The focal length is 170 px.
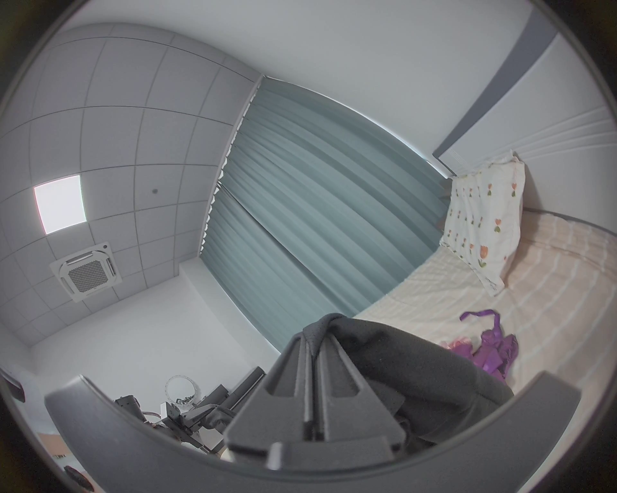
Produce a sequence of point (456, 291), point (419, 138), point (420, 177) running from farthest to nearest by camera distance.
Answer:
1. point (420, 177)
2. point (419, 138)
3. point (456, 291)

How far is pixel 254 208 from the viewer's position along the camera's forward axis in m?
2.039

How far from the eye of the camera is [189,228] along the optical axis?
2.441 meters

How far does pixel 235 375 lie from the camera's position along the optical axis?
2268 millimetres

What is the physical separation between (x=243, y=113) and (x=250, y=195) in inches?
44.03

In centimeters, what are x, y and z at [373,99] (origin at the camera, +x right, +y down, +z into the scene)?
(39.3, -88.1, 75.3)

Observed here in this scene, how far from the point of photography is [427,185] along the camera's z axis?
114.6cm

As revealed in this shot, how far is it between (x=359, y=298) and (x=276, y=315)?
53.44 inches

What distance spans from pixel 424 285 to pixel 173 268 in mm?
3788

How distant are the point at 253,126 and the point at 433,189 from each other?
2.061 meters

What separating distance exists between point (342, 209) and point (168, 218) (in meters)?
2.391

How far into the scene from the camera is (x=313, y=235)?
1.749m

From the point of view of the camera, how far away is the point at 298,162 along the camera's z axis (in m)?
1.597

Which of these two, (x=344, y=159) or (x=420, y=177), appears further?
(x=344, y=159)

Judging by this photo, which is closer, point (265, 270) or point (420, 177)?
point (420, 177)

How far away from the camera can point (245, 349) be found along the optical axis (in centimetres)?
244.4

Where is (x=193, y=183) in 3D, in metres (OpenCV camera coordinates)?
(-1.592, -0.877, 1.954)

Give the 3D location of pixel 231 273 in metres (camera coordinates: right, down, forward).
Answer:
(-1.301, 0.451, 2.668)

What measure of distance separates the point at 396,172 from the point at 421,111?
0.748 m

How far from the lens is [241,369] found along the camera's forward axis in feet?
7.813

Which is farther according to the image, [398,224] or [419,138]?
[398,224]

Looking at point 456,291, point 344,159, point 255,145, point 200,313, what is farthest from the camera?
point 200,313

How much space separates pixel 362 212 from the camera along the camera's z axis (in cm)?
145.5
